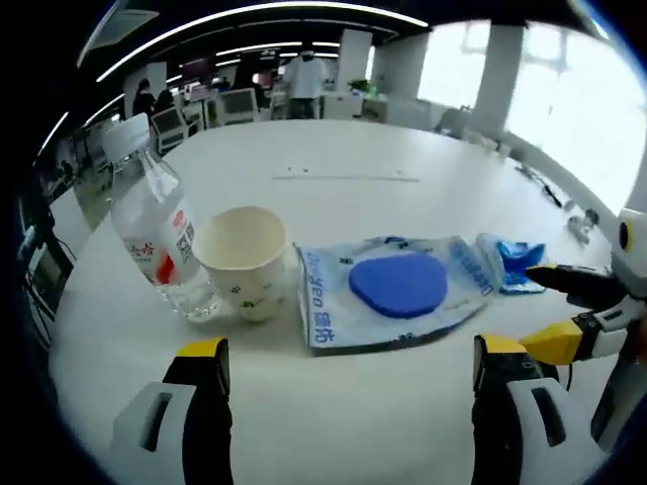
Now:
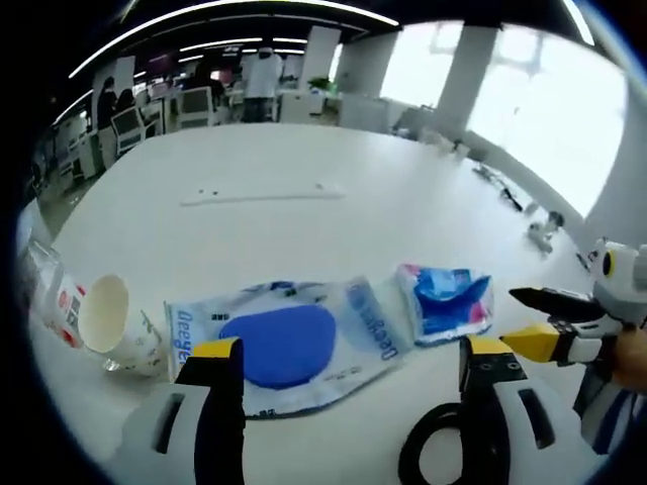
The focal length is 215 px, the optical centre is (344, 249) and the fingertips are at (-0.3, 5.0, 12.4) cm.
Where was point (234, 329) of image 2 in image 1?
[360, 271]
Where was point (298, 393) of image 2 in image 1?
[427, 320]
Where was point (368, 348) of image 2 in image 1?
[471, 286]
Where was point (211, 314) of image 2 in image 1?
[339, 258]
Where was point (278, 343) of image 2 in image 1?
[404, 280]
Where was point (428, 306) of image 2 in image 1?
[506, 262]
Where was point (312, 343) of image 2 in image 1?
[429, 282]
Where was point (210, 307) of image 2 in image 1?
[337, 252]
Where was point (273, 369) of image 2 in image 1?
[404, 300]
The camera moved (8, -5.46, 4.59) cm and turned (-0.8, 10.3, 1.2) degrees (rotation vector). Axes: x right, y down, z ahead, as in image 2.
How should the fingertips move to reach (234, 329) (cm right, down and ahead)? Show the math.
In image 1: (360, 271)
Lens distortion: too large to triangulate
Depth by eye ≈ 16.5 cm
Right of the camera ≈ -9.9 cm
Down from the camera ≈ 7.3 cm
From the fingertips = (right, down, depth) − fingertips = (-9.9, 7.3, 16.5) − (-0.3, 5.0, 12.4) = (-9.6, 2.3, 4.1) cm
Between the fingers? no
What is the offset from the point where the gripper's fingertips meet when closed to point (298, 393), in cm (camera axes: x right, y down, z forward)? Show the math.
In image 1: (427, 320)
Lens distortion: too large to triangulate
Depth by eye ≈ 14.2 cm
Right of the camera ≈ -3.7 cm
Down from the camera ≈ 11.6 cm
From the fingertips = (right, down, depth) − fingertips = (-3.7, 11.6, 14.2) − (-0.3, 5.0, 12.4) = (-3.4, 6.6, 1.8) cm
Between the fingers? no
